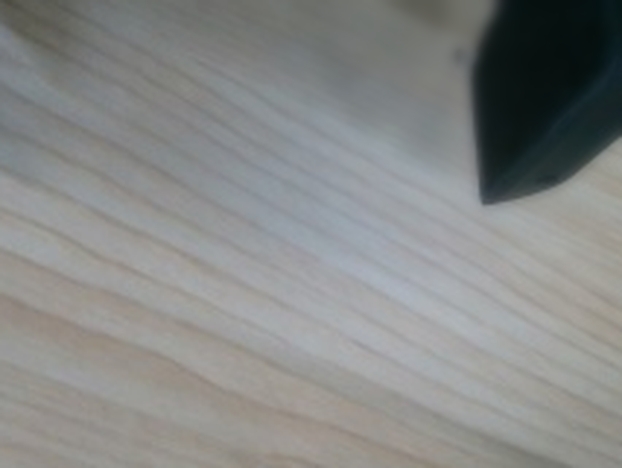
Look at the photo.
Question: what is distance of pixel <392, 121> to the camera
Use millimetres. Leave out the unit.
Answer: 119

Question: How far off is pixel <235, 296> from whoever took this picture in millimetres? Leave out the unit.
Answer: 139

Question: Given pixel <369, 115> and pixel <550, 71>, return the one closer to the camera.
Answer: pixel <550, 71>

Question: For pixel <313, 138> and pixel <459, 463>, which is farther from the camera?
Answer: pixel <459, 463>

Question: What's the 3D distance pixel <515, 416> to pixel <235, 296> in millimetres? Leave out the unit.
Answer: 79

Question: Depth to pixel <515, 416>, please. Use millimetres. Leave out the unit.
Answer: 164

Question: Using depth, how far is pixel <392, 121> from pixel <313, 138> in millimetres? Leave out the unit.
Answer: 15

